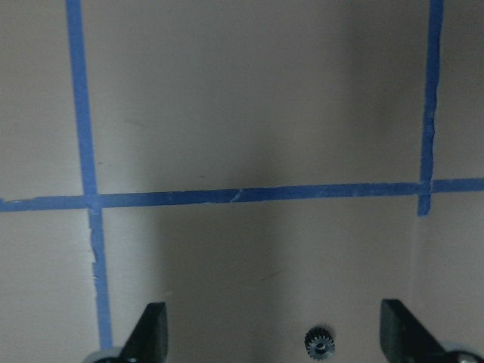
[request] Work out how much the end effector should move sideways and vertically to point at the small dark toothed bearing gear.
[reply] 45 mm to the right, 77 mm down
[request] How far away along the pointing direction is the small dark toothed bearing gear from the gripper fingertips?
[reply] 103 mm
